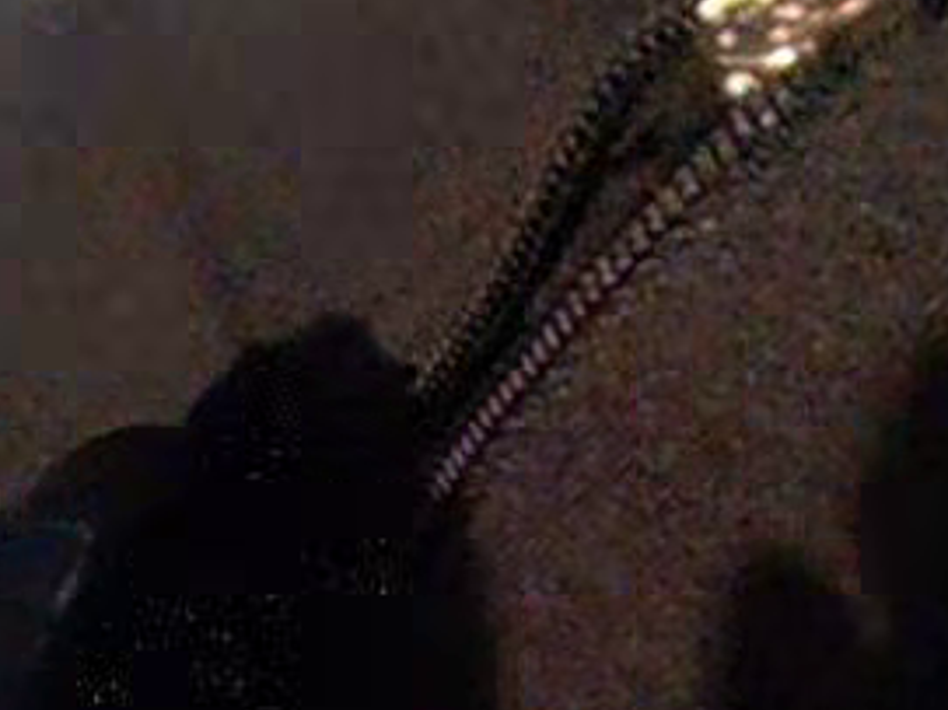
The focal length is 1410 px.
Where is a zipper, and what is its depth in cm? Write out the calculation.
Position in the image: (778, 29)
Edge pixels: (667, 12), (793, 139)
Size in pixels = sqrt((793 - 667)**2 + (139 - 12)**2) = 179 px
True size ~ 1.1 cm
Depth = focal length * true size / size in pixels = 1410 * 1.1 / 179 = 8.7 cm
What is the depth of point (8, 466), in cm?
11.8
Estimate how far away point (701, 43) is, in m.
0.09
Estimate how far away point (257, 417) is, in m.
0.10
